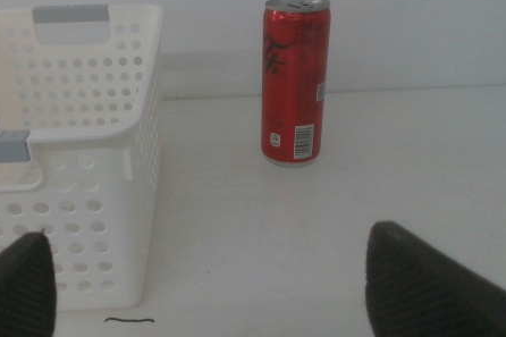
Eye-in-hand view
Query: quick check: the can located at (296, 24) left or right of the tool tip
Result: right
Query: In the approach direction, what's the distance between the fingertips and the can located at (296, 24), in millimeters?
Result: about 303 mm
